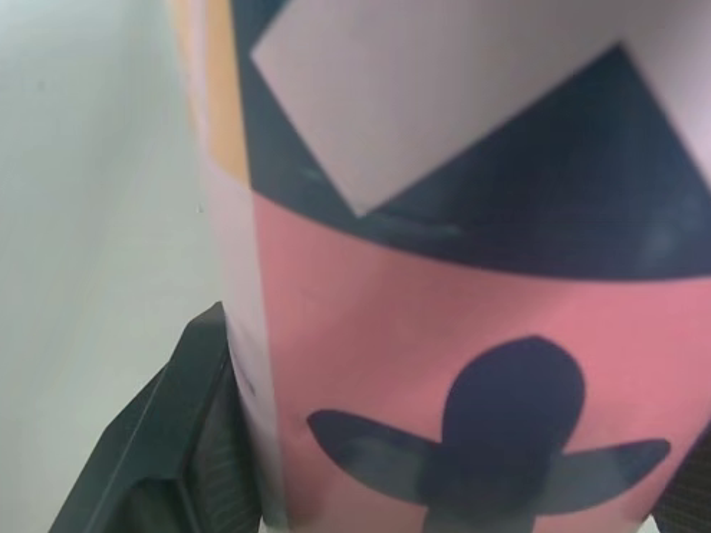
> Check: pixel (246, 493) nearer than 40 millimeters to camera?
no
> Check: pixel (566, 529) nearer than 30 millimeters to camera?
no
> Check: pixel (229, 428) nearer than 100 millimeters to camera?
yes
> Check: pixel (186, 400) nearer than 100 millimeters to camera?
yes
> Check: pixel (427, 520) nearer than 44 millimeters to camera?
no
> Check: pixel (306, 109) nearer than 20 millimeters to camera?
no
